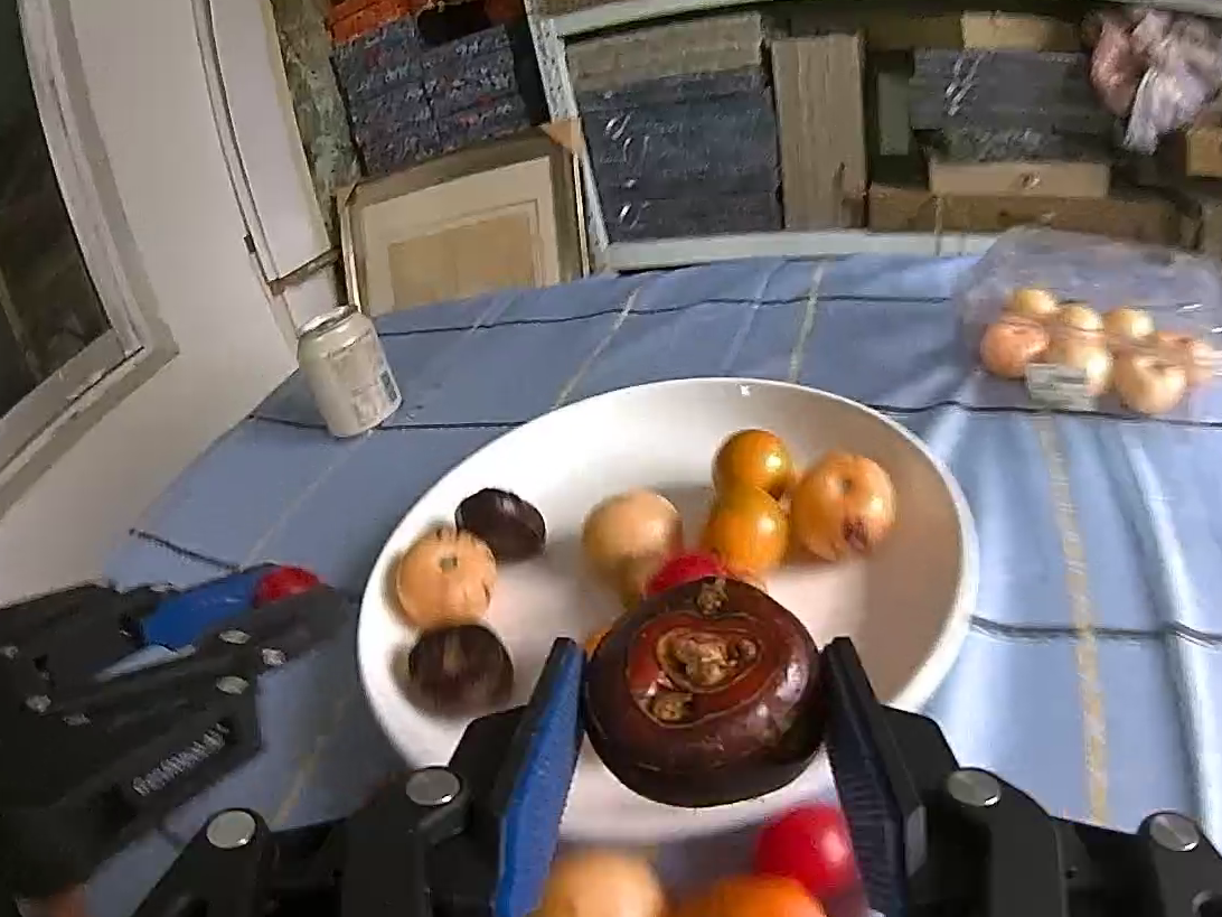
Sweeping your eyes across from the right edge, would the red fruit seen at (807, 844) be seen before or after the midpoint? before
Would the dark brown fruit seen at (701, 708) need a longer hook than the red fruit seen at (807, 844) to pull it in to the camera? no
